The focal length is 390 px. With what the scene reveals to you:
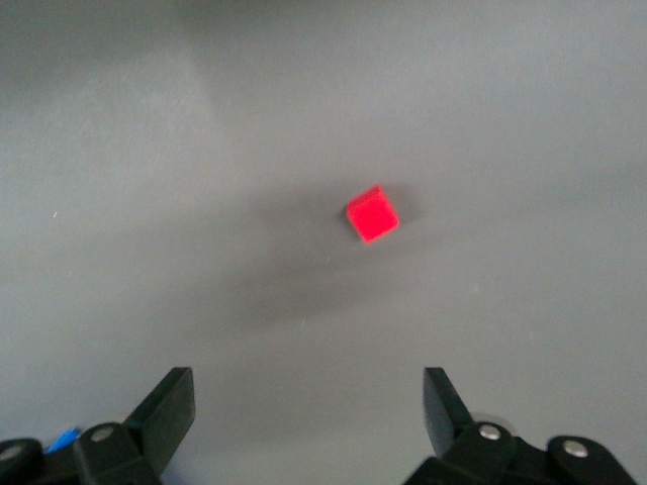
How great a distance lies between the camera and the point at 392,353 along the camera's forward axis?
17.46 inches

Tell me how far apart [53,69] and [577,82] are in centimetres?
47.1

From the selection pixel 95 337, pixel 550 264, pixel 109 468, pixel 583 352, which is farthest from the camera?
pixel 95 337

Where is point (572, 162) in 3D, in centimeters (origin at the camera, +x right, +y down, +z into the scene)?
(22.5, -7.5, 35.4)

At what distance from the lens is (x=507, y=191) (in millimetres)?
368

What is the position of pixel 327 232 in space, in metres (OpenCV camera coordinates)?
(0.001, -0.011, 0.398)

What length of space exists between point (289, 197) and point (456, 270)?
0.18 metres

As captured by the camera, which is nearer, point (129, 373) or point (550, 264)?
point (550, 264)

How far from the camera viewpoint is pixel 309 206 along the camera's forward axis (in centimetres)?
38.9

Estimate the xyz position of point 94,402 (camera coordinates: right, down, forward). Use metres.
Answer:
(-0.303, 0.208, 0.507)

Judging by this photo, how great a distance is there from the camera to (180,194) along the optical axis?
0.40 metres

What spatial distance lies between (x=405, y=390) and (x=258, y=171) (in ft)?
0.99

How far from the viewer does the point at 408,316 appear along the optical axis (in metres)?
0.42

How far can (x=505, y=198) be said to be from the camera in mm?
371

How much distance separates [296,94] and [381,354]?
0.953 feet

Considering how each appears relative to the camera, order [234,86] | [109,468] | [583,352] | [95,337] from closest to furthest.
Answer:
[109,468]
[234,86]
[583,352]
[95,337]

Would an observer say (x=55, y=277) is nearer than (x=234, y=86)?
No

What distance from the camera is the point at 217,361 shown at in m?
0.47

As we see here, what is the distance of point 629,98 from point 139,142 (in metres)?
0.45

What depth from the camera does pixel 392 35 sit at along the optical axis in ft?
1.08

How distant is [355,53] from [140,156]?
8.98 inches

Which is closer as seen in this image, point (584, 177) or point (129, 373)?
point (584, 177)

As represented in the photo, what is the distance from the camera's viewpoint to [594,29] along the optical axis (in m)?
0.32
